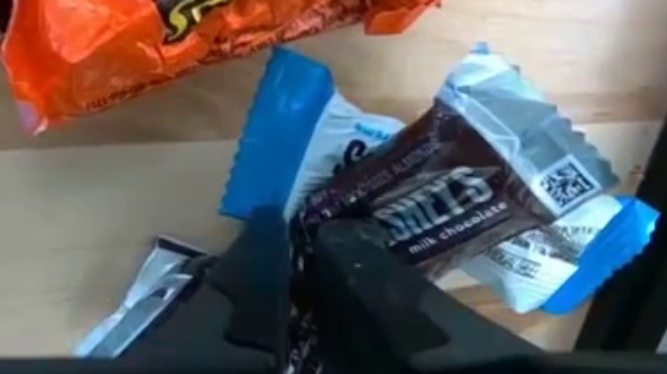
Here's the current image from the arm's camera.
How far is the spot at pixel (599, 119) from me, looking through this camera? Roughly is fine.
15 centimetres
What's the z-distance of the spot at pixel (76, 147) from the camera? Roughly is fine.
9 centimetres
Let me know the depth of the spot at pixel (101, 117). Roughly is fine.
9 centimetres
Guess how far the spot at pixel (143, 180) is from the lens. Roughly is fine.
10 centimetres
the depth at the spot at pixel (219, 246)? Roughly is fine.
11 centimetres
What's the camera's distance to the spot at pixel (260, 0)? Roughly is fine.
8 centimetres
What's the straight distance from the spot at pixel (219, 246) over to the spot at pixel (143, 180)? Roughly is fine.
2 centimetres
